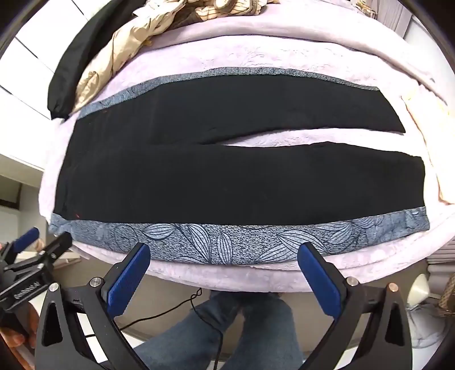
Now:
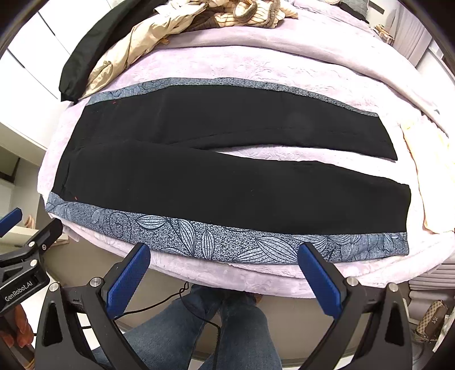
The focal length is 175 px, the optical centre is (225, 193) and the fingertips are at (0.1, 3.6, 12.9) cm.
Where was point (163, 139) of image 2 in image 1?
[161, 141]
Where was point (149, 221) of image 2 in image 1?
[156, 231]
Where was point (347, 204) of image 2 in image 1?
[365, 184]
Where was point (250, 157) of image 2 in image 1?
[258, 146]
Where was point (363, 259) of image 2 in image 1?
[387, 241]
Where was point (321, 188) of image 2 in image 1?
[337, 170]
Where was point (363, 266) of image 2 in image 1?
[389, 248]
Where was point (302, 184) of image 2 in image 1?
[317, 168]
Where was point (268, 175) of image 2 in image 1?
[279, 163]
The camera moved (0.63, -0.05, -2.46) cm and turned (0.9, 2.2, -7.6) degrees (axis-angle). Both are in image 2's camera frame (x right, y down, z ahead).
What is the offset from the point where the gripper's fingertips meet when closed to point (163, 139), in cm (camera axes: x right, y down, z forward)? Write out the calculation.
Match in image 1: (161, 141)
Lens distortion: small
With the camera's turn undone = (161, 141) rotated by (-0.9, -2.2, 7.6) degrees = (161, 135)
Disparity in y = 135 - 139 = -4 px, too small to triangulate
Depth ≈ 29.5 cm
Right of the camera ≈ -11.3 cm
Down from the camera ≈ -9.9 cm
From the fingertips = (right, down, depth) - fingertips = (-11.3, -9.9, 29.5) - (0.1, 3.6, 12.9) = (-11.4, -13.5, 16.6) cm
Between the fingers? no
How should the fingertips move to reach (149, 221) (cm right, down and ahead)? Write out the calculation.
Match in image 1: (156, 231)
Lens distortion: small
With the camera's turn undone = (156, 231) rotated by (-0.9, -2.2, 7.6) degrees = (143, 224)
Disparity in x = 143 - 149 = -6 px, too small to triangulate
Depth ≈ 23.8 cm
Right of the camera ≈ -11.1 cm
Down from the camera ≈ 4.1 cm
From the fingertips = (right, down, depth) - fingertips = (-11.1, 4.1, 23.8) - (0.1, 3.6, 12.9) = (-11.2, 0.5, 10.9) cm
Between the fingers? no
